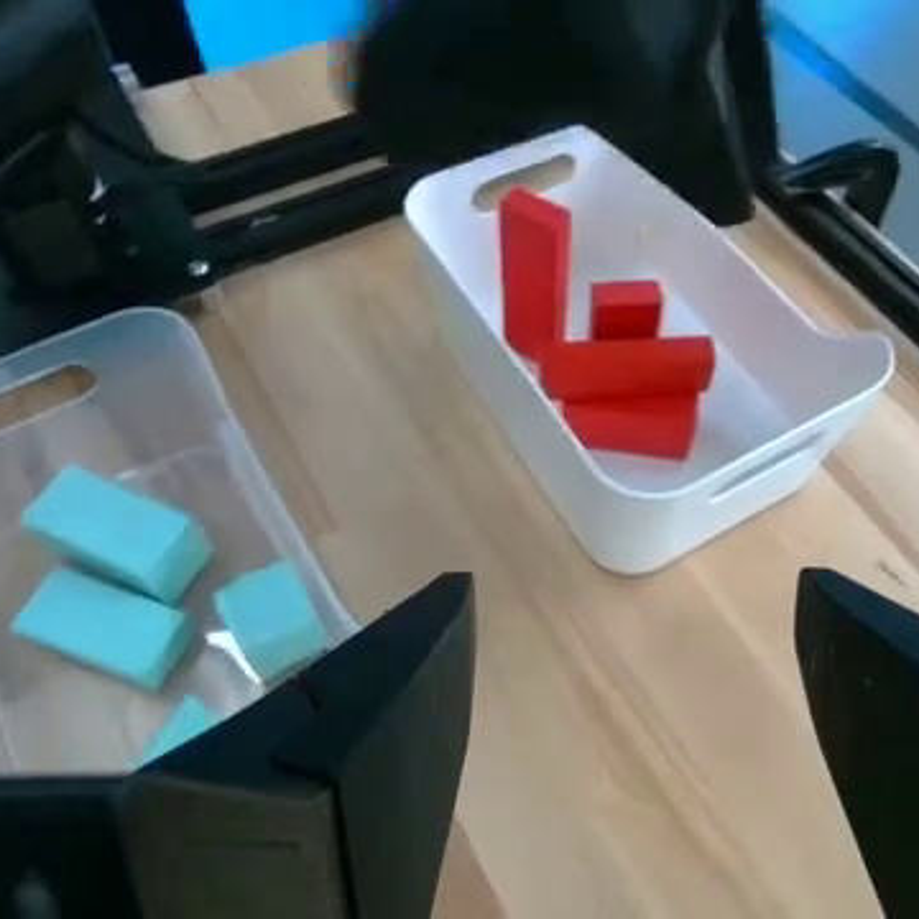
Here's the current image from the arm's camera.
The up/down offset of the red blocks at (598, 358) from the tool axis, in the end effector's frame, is 0.029 m down.
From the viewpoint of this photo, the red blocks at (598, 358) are 0.360 m away.
